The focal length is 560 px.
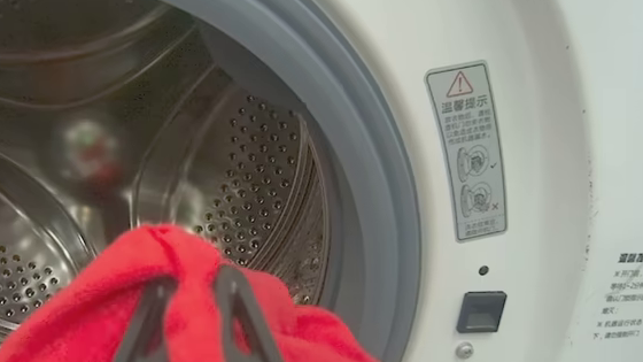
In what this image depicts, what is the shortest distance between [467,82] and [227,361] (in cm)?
20.1

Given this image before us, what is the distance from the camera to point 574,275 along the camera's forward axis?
0.285 m

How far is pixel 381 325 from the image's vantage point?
0.272 m

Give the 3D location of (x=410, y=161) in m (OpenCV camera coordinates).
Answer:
(0.037, -0.008, 0.257)

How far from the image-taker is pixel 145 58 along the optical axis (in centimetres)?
52.6

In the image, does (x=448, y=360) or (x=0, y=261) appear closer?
(x=448, y=360)

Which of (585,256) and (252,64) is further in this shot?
(585,256)

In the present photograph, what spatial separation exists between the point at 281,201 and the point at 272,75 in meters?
0.388

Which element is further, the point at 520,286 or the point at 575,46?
the point at 520,286

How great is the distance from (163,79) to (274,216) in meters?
0.194

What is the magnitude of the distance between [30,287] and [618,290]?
0.532 metres

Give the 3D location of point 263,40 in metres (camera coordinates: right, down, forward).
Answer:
(-0.022, -0.053, 0.217)

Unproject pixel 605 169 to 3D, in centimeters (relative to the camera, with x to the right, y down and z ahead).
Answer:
(11.9, -0.4, 26.7)

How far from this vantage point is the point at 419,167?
0.259 meters

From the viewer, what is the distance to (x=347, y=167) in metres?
0.246

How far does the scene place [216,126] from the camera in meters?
0.568

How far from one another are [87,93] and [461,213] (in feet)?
1.300

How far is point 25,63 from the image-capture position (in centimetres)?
49.6

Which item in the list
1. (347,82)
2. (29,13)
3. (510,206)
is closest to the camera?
(347,82)

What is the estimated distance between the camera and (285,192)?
2.028 ft

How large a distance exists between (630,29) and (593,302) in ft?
0.403

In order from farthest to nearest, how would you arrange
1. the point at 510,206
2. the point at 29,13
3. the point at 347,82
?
the point at 29,13 > the point at 510,206 > the point at 347,82

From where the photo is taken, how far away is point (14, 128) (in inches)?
20.19
